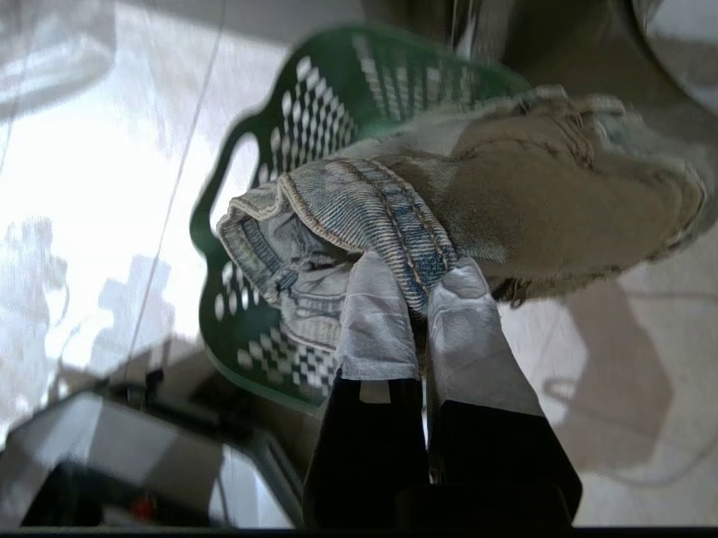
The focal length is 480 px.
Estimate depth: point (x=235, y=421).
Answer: 67.0 centimeters
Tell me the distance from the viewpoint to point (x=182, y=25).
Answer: 82.2 centimeters
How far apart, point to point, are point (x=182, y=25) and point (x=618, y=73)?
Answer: 70.8 centimeters
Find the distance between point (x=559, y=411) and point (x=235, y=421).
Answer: 50.6 centimeters
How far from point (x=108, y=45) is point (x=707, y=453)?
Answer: 120.1 centimeters
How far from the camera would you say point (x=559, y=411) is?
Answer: 77.0 centimeters
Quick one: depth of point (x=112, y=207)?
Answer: 87.5 centimeters
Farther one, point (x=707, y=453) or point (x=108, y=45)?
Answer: point (x=108, y=45)
